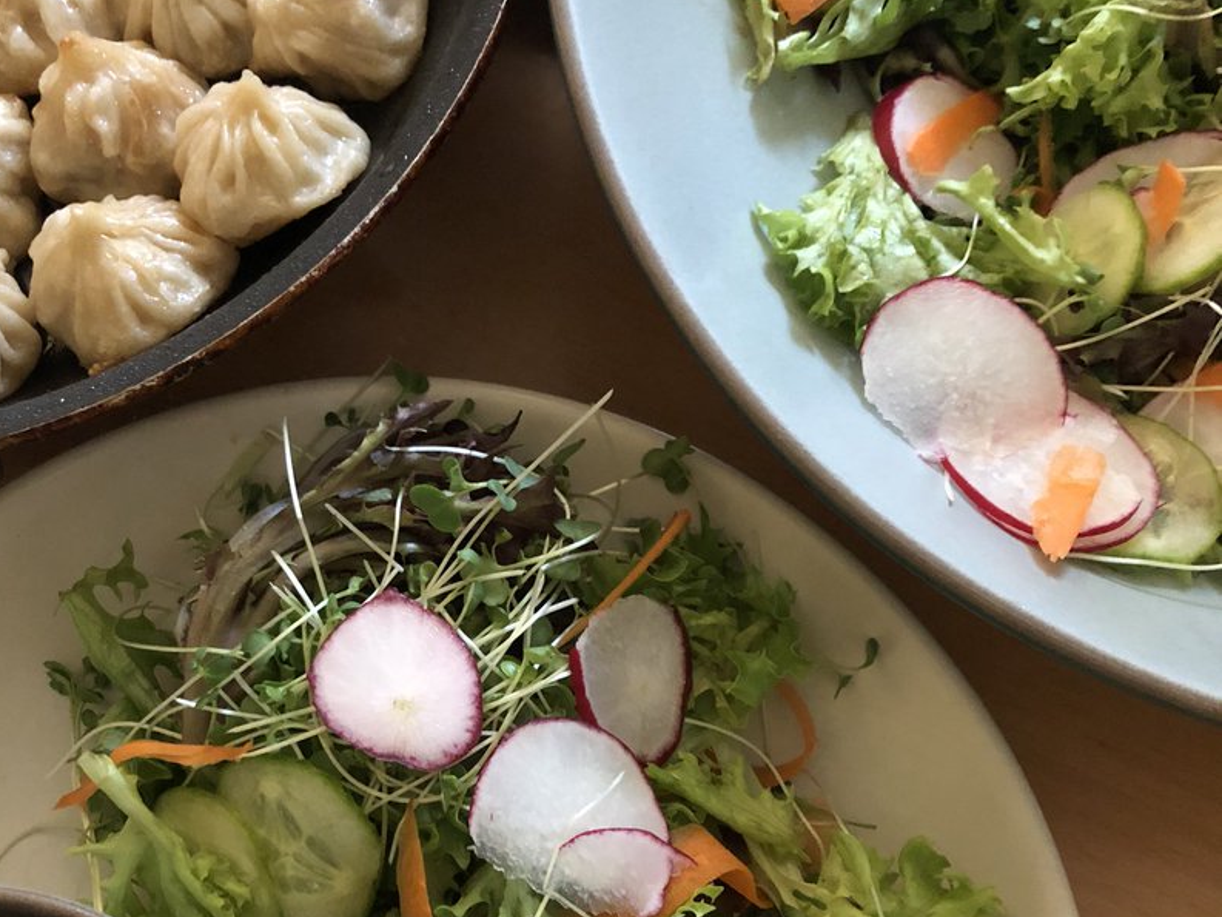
Give me the depth of the cucumber slice at (235, 851). (Unit: inches)
15.7 inches
Give me the depth of the sliced radish at (1028, 476). (Unit: inches)
15.0 inches
Give me the depth of the steamed dumpling at (124, 275). (Unit: inches)
15.6 inches
